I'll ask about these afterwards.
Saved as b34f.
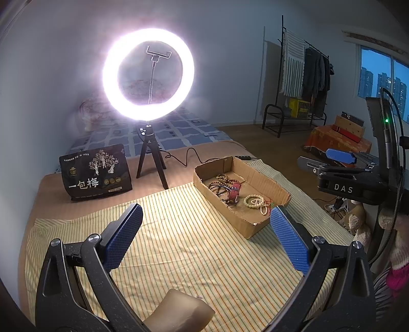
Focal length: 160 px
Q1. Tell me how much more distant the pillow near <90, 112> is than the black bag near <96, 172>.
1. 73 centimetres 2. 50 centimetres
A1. 2. 50 centimetres

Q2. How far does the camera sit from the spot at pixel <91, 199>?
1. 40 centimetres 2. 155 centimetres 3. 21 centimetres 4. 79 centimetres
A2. 1. 40 centimetres

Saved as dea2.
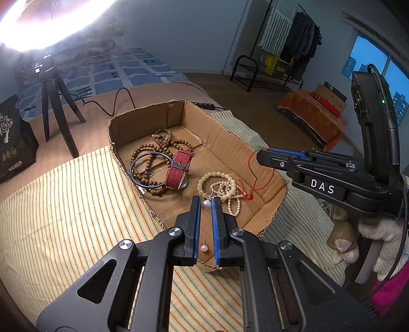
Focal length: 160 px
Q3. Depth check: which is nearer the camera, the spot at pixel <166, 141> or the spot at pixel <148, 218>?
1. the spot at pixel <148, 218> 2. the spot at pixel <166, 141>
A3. 1. the spot at pixel <148, 218>

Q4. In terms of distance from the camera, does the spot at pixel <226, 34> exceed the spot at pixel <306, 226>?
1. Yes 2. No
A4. 1. Yes

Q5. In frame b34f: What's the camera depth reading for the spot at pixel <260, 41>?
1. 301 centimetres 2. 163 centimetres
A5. 2. 163 centimetres

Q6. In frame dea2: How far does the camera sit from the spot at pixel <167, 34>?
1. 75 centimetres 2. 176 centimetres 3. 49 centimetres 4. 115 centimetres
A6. 4. 115 centimetres

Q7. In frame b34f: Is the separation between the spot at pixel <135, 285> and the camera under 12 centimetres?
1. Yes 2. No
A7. 2. No

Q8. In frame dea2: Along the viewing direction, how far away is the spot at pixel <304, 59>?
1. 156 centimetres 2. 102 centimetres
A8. 1. 156 centimetres

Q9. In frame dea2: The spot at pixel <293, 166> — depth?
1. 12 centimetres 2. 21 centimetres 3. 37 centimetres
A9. 1. 12 centimetres

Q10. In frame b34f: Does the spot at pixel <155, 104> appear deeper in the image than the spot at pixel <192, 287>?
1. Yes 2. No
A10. 1. Yes

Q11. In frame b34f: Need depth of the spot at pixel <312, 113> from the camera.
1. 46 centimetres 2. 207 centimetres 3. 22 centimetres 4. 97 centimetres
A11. 2. 207 centimetres

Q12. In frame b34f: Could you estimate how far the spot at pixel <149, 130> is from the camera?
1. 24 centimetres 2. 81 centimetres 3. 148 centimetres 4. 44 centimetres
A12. 4. 44 centimetres

